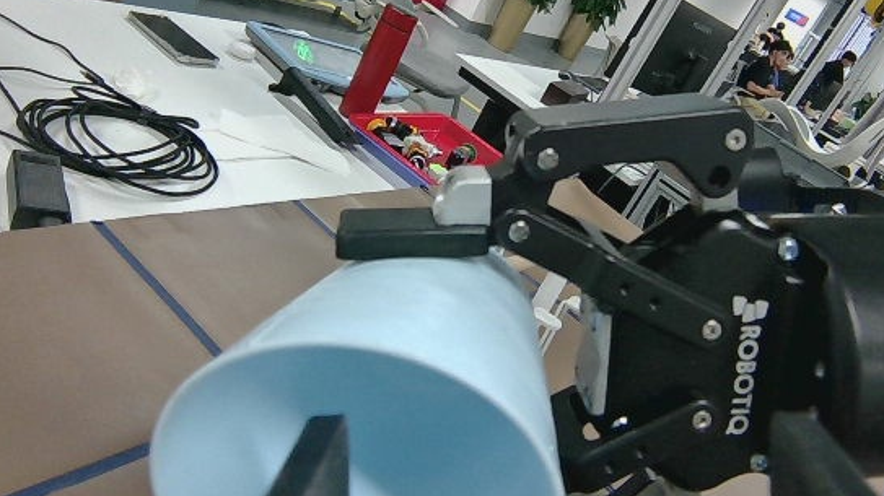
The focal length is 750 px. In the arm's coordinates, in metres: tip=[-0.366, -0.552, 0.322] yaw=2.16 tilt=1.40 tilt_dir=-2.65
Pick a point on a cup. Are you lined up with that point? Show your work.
Cup: pixel (376, 423)
Where the gripper would land if it went straight down: below the picture
Offset right in the picture ≈ -0.038 m
Offset up in the picture ≈ -0.010 m, after correcting for the viewing angle (in raw pixels, the point is above the landing spot)
Picture right, in the arm's axes = (cos(yaw), sin(yaw)) = (cos(2.16), sin(2.16)) = (-0.556, 0.831)
Picture up, in the arm's axes = (-sin(yaw), cos(yaw)) = (-0.831, -0.556)
Move = offset right × picture right + offset up × picture up = -0.038 × (-0.556, 0.831) + (-0.010) × (-0.831, -0.556) = (0.029, -0.026) m
Target = tip + move = (-0.366, -0.552) + (0.029, -0.026) = (-0.337, -0.578) m
Distance to move = √(0.029² + (-0.026)²) = 0.039 m
Lined up (within 0.02 m)? 0.039 ≥ 0.02, so no
